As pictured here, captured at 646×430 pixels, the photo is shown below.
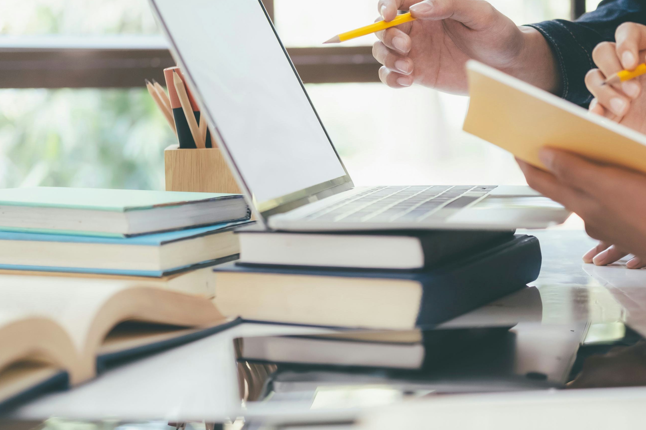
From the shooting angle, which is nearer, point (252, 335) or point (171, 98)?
point (252, 335)

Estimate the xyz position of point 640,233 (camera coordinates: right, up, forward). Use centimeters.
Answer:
(20, -1, 41)

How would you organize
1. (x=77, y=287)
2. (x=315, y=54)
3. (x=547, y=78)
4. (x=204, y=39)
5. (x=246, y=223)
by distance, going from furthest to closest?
(x=315, y=54) > (x=547, y=78) > (x=246, y=223) > (x=204, y=39) > (x=77, y=287)

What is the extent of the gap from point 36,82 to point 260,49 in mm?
2167

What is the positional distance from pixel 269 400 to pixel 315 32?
257 centimetres

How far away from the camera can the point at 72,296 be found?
0.41m

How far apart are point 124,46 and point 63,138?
1.69 feet

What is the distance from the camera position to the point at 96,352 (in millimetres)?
410

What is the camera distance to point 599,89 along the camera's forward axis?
0.57 meters

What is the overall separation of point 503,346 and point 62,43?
8.74 ft

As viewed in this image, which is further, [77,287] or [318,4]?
[318,4]

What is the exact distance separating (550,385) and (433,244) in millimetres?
137

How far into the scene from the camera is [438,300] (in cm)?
45

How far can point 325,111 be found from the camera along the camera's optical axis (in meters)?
2.94

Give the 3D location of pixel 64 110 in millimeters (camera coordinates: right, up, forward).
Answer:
(-1049, 429, 2879)

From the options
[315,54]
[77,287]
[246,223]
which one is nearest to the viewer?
[77,287]

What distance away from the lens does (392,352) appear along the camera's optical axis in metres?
0.40

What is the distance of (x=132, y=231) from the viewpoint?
20.2 inches

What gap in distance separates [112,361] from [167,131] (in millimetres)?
2685

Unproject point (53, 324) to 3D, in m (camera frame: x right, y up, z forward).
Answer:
(-0.14, -0.06, 0.36)

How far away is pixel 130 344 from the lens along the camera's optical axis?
0.43 meters

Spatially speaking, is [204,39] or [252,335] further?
[204,39]

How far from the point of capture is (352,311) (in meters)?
0.46
